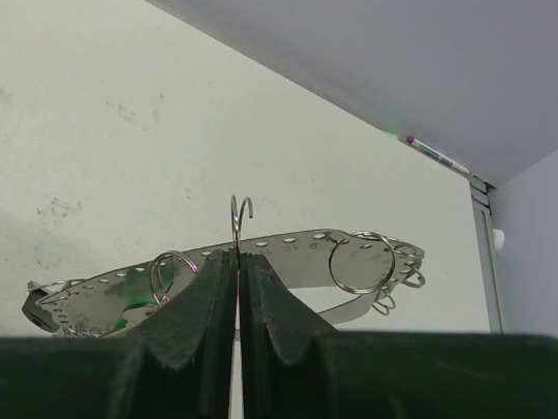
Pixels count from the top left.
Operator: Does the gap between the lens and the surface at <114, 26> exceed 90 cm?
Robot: Nope
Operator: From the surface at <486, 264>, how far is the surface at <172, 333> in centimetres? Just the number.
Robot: 67.9
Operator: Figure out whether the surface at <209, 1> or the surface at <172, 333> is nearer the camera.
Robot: surface at <172, 333>
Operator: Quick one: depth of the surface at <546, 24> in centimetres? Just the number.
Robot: 58.7
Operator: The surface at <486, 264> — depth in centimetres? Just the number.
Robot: 67.5
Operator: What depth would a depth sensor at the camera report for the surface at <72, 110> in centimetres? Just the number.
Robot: 44.7
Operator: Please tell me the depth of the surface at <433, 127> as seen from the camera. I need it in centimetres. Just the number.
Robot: 73.8
